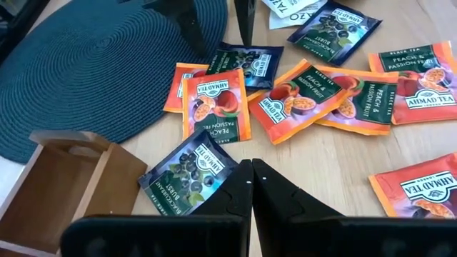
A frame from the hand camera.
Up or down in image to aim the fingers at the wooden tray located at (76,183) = down
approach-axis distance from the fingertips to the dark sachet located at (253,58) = 16.4 centimetres
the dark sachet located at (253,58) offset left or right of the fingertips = right 1.4 centimetres
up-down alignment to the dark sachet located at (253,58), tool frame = up 4.4 centimetres
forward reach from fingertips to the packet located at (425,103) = 8.3 centimetres
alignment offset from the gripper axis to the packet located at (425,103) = right 14.5 centimetres / up 1.4 centimetres
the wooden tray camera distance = 21.9 centimetres
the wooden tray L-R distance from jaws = left 15.7 centimetres
